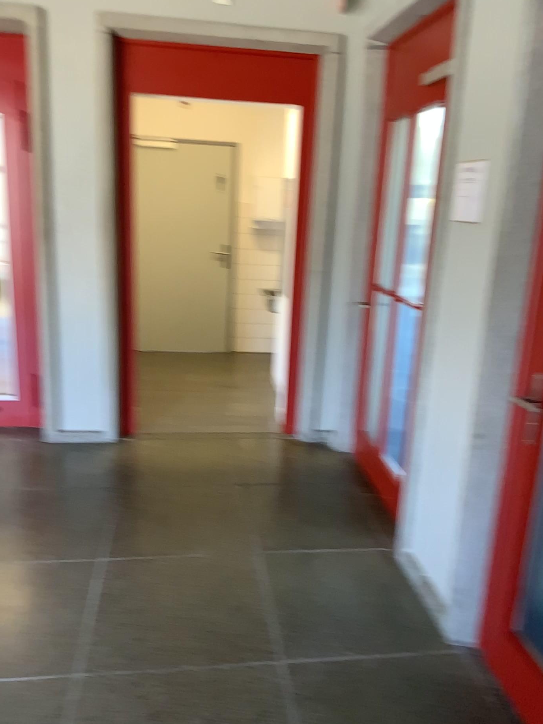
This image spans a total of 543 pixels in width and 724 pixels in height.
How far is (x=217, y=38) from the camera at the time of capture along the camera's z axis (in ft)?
11.5

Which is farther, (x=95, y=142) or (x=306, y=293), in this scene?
(x=306, y=293)

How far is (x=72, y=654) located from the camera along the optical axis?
2161mm

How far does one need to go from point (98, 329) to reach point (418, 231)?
2002 millimetres

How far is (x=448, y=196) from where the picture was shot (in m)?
2.44

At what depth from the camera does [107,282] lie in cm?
381

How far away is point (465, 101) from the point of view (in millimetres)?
2301

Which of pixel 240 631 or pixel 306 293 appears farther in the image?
pixel 306 293

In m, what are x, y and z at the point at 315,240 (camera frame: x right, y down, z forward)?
(0.27, -0.76, 3.92)

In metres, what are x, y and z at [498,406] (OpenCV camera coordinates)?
(0.75, 0.15, 2.07)

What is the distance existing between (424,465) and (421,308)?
0.71 m

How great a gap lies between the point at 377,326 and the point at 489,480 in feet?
5.01

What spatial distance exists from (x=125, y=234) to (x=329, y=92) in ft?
4.87

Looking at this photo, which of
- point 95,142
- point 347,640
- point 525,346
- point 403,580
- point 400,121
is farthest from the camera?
point 95,142

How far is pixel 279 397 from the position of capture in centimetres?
461

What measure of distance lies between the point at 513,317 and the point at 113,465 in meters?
2.49

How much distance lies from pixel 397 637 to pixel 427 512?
0.53m

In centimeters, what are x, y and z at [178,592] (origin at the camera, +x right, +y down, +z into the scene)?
(-37, 92, 252)

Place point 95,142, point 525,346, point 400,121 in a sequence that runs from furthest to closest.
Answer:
point 95,142, point 400,121, point 525,346

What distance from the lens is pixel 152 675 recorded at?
6.84 feet

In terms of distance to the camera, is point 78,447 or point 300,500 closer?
point 300,500

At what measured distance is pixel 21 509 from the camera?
10.2 feet

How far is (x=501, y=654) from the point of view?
2.09m
